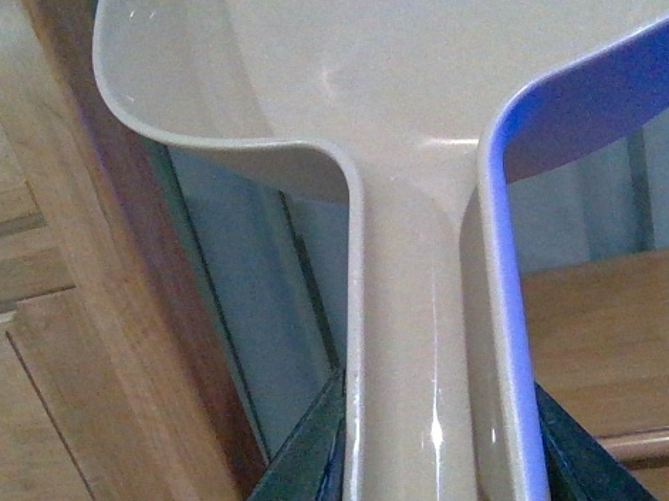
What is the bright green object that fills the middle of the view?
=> The object filling the middle of the view is pale beige, not bright green.
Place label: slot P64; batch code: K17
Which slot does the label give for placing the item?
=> The label gives slot P64.
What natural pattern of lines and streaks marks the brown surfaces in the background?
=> Woodgrain
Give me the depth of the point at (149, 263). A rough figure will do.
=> roughly 43 cm
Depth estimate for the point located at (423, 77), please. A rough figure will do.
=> roughly 19 cm
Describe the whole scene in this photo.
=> A glossy, pale beige object with a broad top and a narrow, channelled stem fills the middle of the view, with dark gripper fingers at the bottom edge. Behind it are brown wooden surfaces and blue-grey panels. A blue-violet sheen shows along the right side of the pale object.
